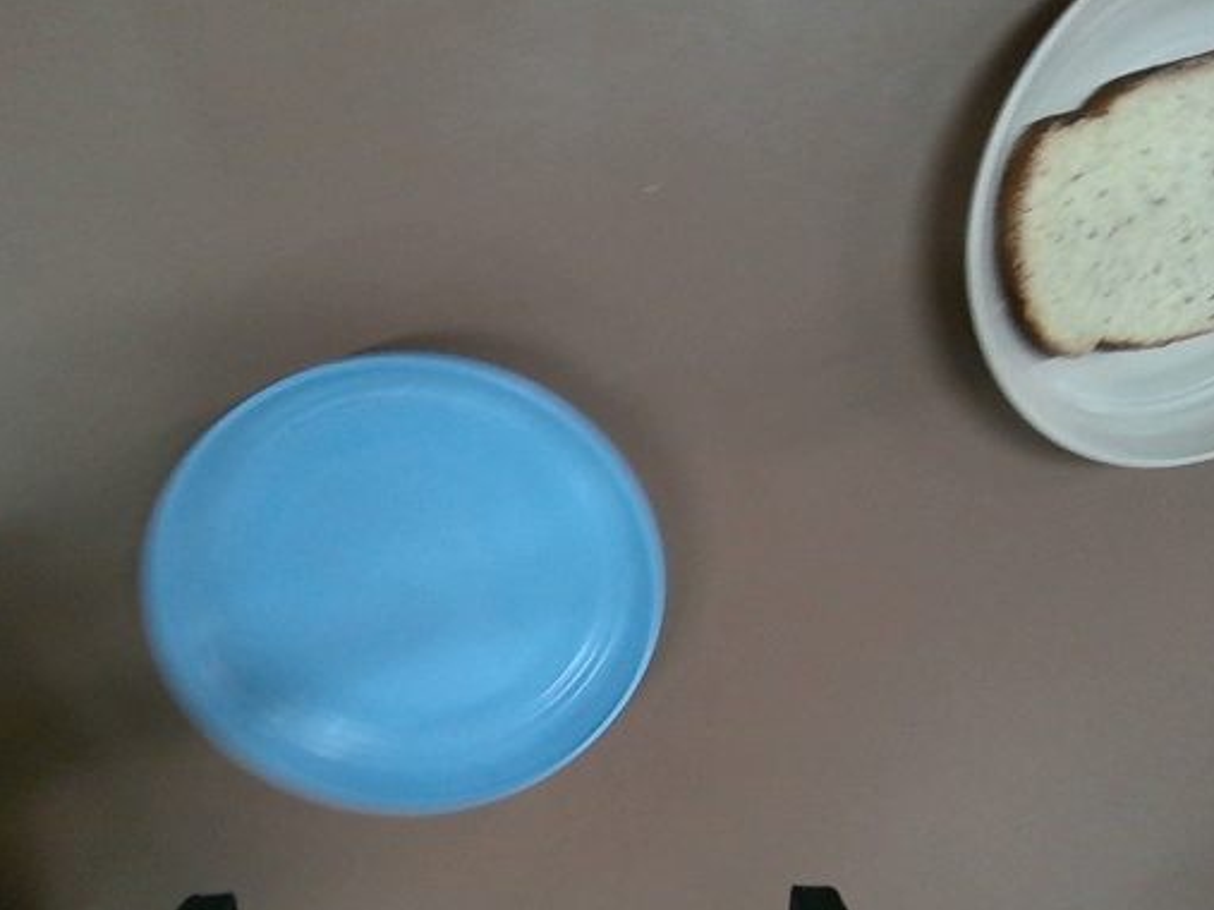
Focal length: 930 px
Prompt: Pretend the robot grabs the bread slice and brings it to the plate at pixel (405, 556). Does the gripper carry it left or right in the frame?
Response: left

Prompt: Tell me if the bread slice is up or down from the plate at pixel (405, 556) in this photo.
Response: up

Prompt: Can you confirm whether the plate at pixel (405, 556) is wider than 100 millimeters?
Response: Yes.

